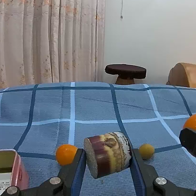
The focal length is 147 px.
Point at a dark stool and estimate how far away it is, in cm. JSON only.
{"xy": [125, 71], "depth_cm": 196.5}
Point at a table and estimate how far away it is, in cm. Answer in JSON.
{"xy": [95, 105], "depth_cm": 35.5}
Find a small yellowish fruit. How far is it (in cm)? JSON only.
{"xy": [147, 151], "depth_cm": 22.5}
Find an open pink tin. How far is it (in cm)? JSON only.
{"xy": [19, 172], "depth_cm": 14.5}
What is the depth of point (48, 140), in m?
0.262
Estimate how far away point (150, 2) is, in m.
1.835
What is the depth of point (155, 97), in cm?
38.7
